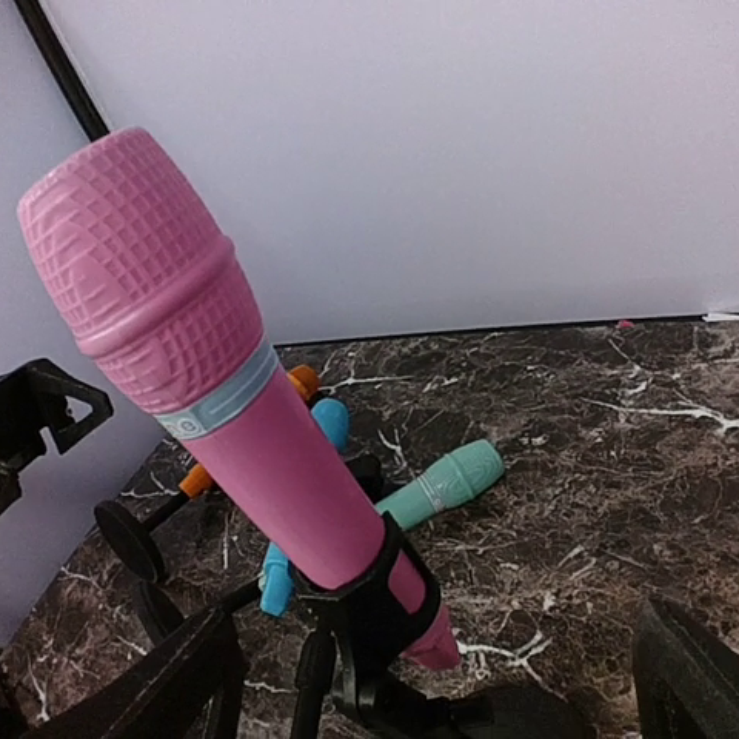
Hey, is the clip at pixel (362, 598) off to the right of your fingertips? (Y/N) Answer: N.
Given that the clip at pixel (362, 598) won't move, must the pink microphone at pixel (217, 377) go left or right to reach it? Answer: Right.
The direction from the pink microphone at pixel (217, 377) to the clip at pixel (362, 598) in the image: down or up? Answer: Down.
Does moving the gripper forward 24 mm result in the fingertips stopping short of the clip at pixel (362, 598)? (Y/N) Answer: Y.
